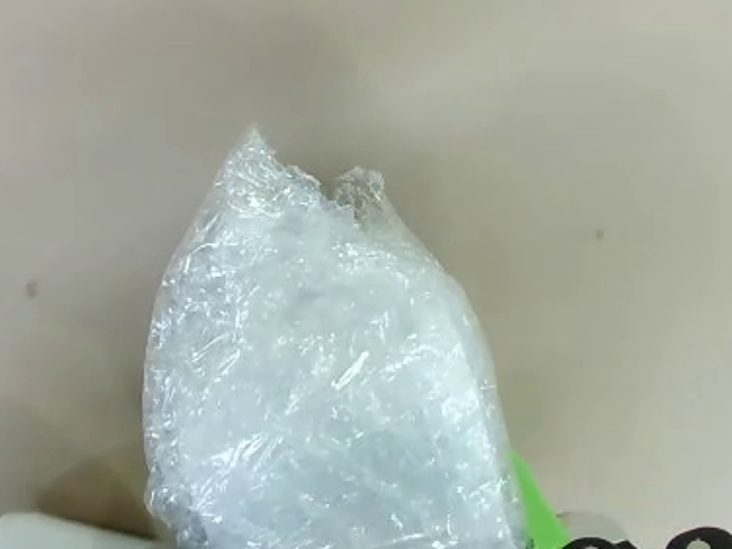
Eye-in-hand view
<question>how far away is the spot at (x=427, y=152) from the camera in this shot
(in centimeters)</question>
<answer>About 16.6 centimeters.</answer>
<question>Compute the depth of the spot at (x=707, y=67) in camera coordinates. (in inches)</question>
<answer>About 6.3 inches.</answer>
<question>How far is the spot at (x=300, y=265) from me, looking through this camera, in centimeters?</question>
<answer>About 9.7 centimeters.</answer>
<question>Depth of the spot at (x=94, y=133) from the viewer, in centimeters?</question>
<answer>About 16.4 centimeters.</answer>
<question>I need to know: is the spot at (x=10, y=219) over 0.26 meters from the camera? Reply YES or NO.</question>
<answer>NO.</answer>
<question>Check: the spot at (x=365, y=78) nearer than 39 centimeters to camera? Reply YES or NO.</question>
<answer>YES.</answer>
